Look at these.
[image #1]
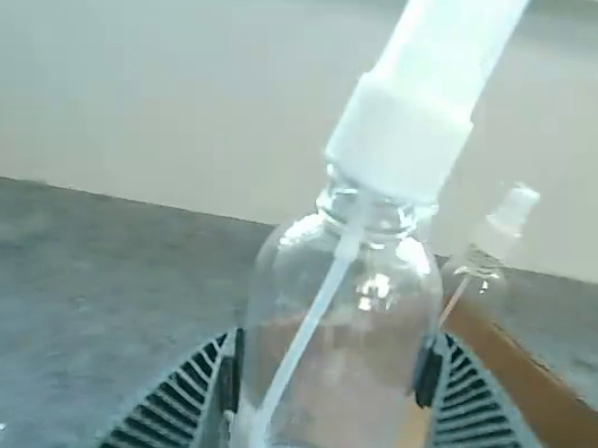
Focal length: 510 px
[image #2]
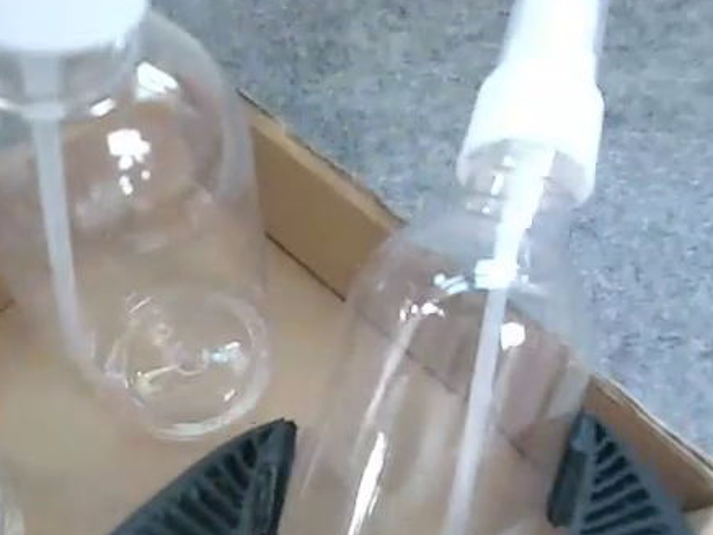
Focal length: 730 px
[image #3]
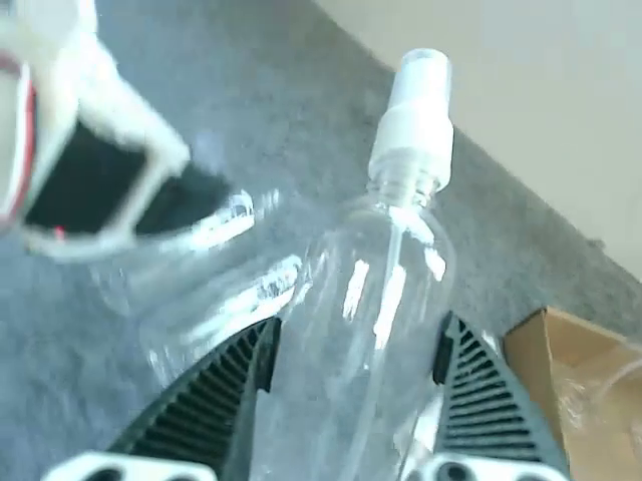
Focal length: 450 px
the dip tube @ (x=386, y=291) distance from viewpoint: 114 millimetres.
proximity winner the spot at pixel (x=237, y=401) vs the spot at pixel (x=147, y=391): The spot at pixel (x=237, y=401).
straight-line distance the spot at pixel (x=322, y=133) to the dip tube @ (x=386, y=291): 288 millimetres.
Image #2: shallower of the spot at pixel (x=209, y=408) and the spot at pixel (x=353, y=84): The spot at pixel (x=209, y=408).
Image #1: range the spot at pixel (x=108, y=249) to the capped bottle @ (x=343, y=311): 355 millimetres.
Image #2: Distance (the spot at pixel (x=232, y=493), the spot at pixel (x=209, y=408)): 60 millimetres.
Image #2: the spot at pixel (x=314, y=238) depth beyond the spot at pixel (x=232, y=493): 63 millimetres.
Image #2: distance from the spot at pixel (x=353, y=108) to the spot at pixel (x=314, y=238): 55 millimetres.
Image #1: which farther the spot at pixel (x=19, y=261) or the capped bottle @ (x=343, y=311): The spot at pixel (x=19, y=261).
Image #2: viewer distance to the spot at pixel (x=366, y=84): 212 millimetres.
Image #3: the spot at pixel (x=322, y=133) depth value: 382 millimetres.
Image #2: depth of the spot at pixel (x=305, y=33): 220 millimetres.
